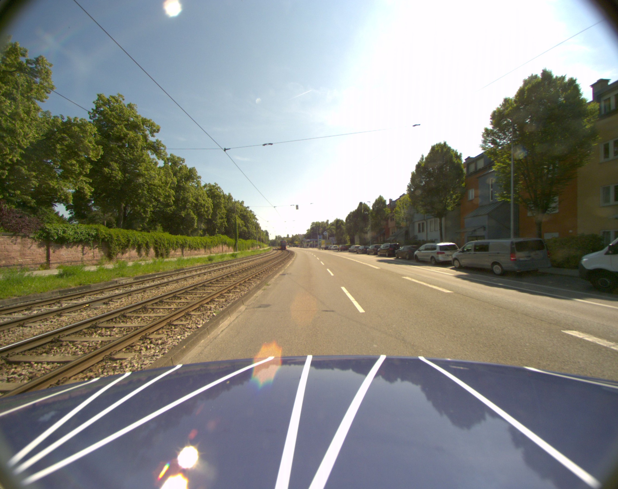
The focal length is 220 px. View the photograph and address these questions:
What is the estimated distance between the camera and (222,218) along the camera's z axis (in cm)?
5701

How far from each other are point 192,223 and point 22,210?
121ft

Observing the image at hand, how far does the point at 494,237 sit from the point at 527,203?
184 inches

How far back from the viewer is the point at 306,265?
17.3 m

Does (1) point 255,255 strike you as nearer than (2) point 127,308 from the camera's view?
No

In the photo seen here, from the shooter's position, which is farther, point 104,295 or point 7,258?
point 7,258

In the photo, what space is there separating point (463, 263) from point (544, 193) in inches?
265

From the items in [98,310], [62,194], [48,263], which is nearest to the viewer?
[98,310]

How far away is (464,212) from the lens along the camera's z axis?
83.9 feet

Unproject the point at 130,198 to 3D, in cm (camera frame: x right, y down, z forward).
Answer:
(-1833, -493, 2211)

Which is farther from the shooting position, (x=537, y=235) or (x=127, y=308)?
(x=537, y=235)

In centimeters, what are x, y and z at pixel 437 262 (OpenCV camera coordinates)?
(985, 117, 1681)

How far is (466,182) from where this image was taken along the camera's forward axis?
22.1m

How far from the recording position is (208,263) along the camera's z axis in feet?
60.2

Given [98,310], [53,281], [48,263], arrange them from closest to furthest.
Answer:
[98,310], [53,281], [48,263]

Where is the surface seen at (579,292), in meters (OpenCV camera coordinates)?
(9.81, 1.66, 7.91)

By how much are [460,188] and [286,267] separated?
19.6 meters

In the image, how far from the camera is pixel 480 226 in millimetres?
19790

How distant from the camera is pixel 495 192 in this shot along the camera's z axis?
19.9 meters

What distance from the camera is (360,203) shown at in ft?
171

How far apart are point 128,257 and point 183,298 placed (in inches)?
665

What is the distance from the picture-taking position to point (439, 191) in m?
22.5

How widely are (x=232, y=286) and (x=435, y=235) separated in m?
29.7
